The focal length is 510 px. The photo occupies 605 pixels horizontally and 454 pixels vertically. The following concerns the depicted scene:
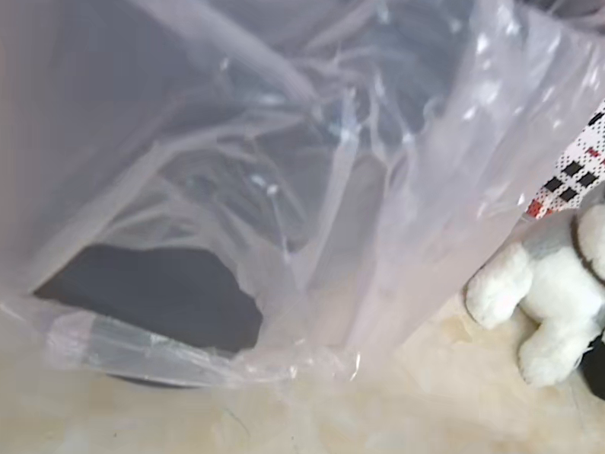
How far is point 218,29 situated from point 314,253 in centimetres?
6.2

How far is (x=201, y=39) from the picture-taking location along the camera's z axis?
0.413 feet

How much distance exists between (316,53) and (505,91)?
47 mm

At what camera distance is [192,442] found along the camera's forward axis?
321 millimetres

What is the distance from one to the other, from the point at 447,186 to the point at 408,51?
0.116 ft

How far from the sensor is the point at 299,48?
0.415 ft

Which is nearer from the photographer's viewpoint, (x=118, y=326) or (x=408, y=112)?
(x=408, y=112)

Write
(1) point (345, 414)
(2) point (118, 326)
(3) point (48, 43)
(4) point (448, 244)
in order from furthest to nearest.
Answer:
1. (1) point (345, 414)
2. (2) point (118, 326)
3. (4) point (448, 244)
4. (3) point (48, 43)

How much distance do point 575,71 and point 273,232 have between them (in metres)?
0.095

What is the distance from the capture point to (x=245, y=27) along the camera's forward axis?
0.416ft

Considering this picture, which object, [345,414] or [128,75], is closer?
[128,75]

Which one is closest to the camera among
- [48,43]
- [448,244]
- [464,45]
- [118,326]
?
[464,45]

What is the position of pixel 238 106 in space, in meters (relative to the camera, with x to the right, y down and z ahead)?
(-0.013, -0.026, 0.128)

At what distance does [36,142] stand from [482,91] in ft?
0.367

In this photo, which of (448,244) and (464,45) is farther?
(448,244)

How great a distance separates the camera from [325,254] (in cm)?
15.7

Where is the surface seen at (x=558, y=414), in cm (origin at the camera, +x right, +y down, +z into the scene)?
(26.6, 18.1, 48.1)

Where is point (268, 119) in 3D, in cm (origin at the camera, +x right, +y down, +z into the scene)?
(-0.7, -2.3, 12.7)

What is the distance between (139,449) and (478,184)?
254 mm

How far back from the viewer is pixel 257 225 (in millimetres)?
155

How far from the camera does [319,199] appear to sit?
14.0cm

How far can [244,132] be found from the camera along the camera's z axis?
0.131 metres

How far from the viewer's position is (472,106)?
0.399 ft
